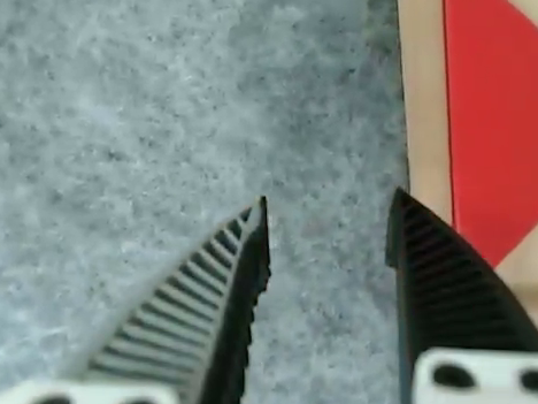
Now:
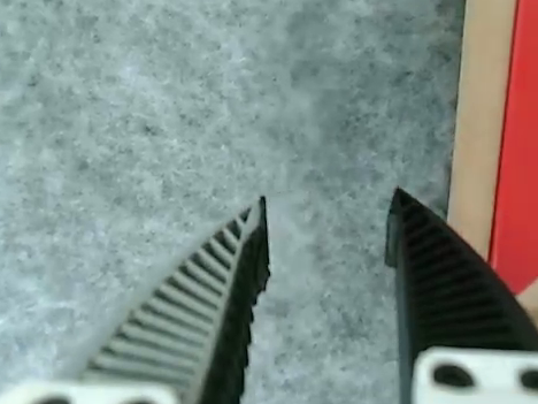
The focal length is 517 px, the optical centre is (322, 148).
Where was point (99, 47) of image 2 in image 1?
[54, 83]
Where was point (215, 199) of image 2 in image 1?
[184, 215]
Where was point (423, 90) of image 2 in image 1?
[368, 85]
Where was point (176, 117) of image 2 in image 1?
[136, 141]
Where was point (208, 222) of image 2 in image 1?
[181, 237]
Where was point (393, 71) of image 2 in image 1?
[336, 71]
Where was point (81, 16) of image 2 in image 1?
[33, 56]
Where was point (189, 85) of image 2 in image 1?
[143, 109]
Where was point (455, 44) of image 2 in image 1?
[394, 36]
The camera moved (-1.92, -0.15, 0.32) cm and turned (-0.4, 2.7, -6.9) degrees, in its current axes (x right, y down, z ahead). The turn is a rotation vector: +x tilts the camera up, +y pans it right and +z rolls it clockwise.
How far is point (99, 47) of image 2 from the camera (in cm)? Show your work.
Match in image 1: (54, 83)
Lens distortion: small
Without the rotation = (54, 83) rotated by (0.4, -2.7, 6.9) degrees = (32, 44)
Parallax in x = 32 − 99 = -67 px
Pixels from centre = 32 − 322 = -290 px
Depth = (focal length × move right − pixels from centre × move ahead) / parallax = (517 × (-1.92) − (-290) × 0.32) / (-67) = (-992.64 − (-92.8)) / (-67) = -899.84 / (-67) = 13.4 cm
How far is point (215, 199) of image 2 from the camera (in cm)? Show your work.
Match in image 1: (184, 215)
Lens distortion: small
Without the rotation = (184, 215) rotated by (0.4, -2.7, 6.9) degrees = (151, 194)
Parallax in x = 151 − 215 = -64 px
Pixels from centre = 151 − 322 = -171 px
Depth = (focal length × move right − pixels from centre × move ahead) / parallax = (517 × (-1.92) − (-171) × 0.32) / (-64) = (-992.64 − (-54.72)) / (-64) = -937.92 / (-64) = 14.7 cm
